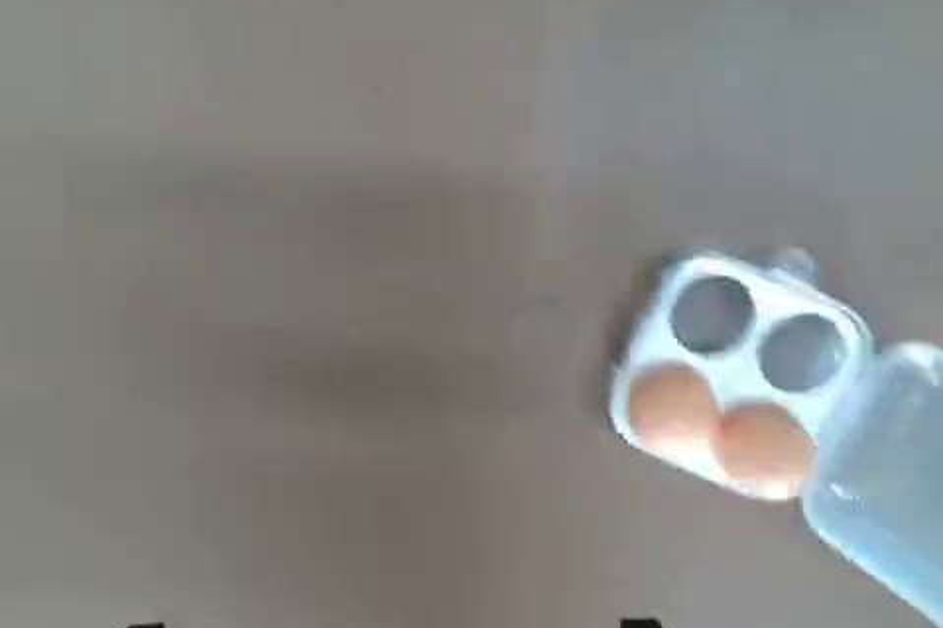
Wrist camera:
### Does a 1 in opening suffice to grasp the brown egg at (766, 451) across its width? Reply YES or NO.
NO

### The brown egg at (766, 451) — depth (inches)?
14.3 in

